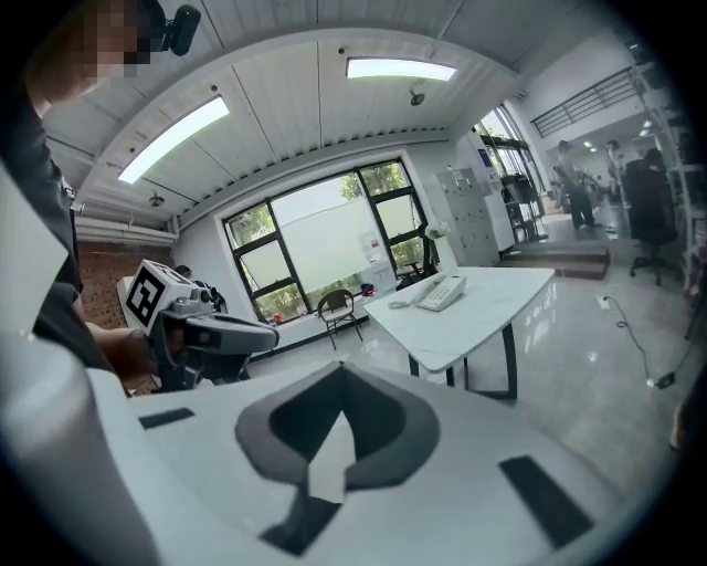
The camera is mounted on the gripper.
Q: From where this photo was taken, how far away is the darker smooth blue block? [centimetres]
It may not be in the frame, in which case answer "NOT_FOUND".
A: NOT_FOUND
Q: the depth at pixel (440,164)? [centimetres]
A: 263
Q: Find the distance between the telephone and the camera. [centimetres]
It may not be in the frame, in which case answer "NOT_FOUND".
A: 64
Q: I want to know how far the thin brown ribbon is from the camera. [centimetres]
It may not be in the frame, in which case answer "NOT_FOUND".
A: NOT_FOUND
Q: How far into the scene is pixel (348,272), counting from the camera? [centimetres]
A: 296
